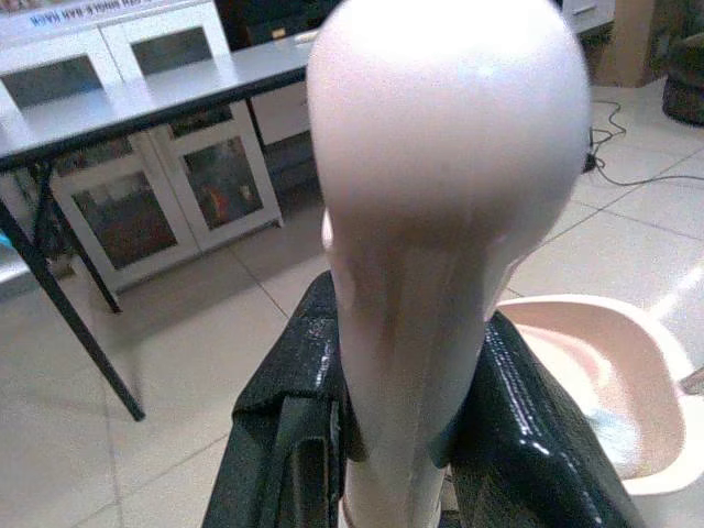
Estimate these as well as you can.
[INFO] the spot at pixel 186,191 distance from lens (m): 1.375
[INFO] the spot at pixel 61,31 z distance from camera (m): 1.113
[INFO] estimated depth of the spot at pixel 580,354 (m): 0.549
